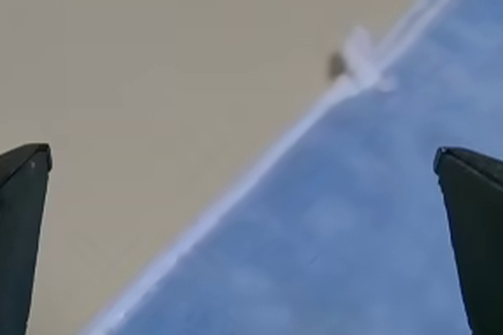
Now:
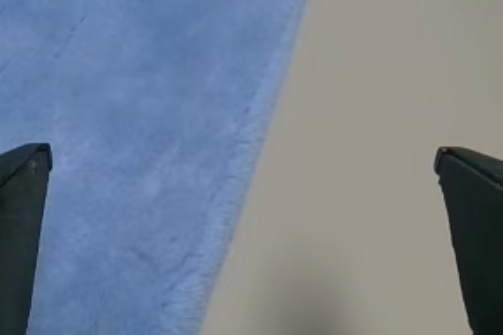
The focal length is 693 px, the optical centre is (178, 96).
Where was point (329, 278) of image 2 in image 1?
out of view
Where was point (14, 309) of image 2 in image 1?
on the gripper
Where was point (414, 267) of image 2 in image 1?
out of view
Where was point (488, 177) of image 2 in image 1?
on the gripper
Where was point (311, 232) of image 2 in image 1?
out of view
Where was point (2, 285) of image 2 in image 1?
on the gripper
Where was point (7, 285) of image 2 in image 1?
on the gripper
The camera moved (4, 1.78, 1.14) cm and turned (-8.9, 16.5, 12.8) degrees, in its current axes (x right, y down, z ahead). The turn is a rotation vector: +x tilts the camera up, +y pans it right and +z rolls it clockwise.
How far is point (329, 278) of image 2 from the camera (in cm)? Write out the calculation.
Same point in image 1: out of view, so can't triangulate
Estimated depth ~ 17.6 cm
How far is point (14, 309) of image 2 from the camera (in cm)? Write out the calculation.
Same point in image 1: it moves with the camera, so can't triangulate
Estimated depth ~ 9.8 cm
